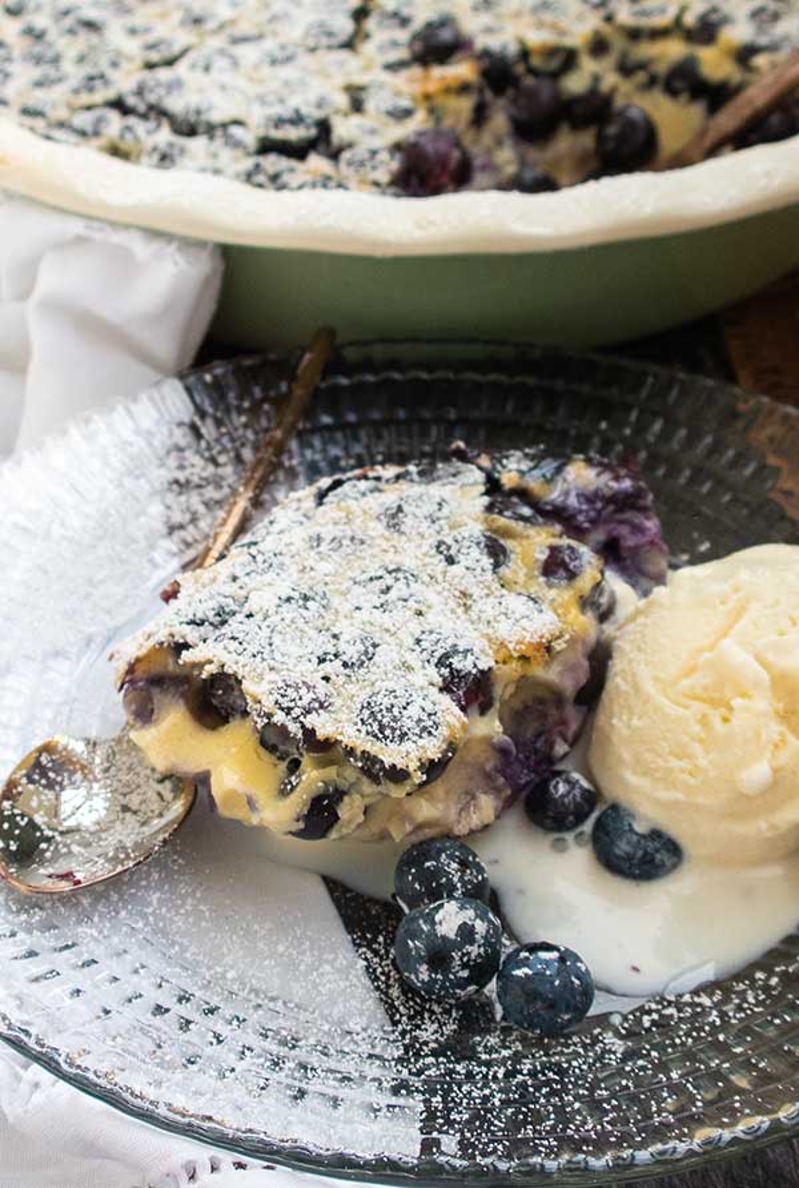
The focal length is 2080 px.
In this picture, how far from the camera is the baked custard dessert seen at (392, 642)? Reply in plain English.
Answer: The baked custard dessert seen at (392, 642) sits 32.0cm from the camera.
Give the depth of the surface at (585, 837) relative to the camera. Reply in plain English.
Answer: In this image, the depth of the surface at (585, 837) is roughly 32.6cm.
Tell me the distance from the viewpoint to the blueberry seen at (449, 948). Reply in plain English.
Answer: The blueberry seen at (449, 948) has a depth from the camera of 30.1cm.
